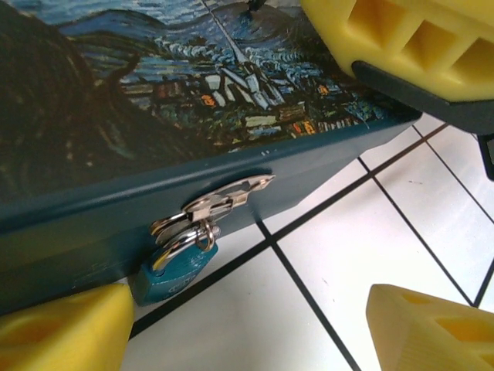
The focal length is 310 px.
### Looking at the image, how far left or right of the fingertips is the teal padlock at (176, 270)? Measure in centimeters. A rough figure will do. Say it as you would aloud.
two centimetres left

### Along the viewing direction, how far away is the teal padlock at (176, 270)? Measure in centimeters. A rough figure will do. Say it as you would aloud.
nine centimetres

